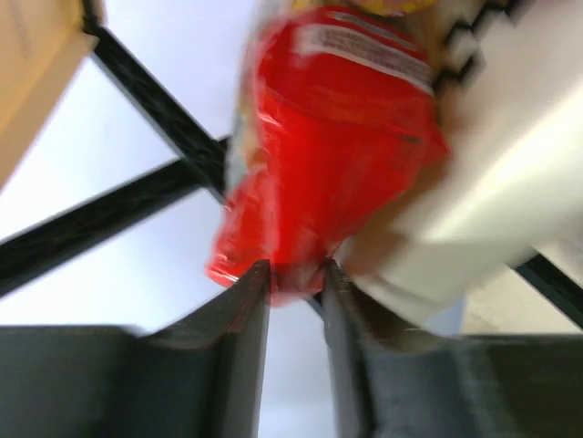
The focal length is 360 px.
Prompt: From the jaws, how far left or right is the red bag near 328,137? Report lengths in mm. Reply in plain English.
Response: Estimate: 10 mm to the right.

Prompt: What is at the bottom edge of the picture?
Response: Dark gripper fingers

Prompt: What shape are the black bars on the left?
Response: Long, straight and narrow

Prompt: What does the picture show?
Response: A blurry close-up of a shiny red package held at the tips of a dark gripper, with black bars and pale surfaces behind it.

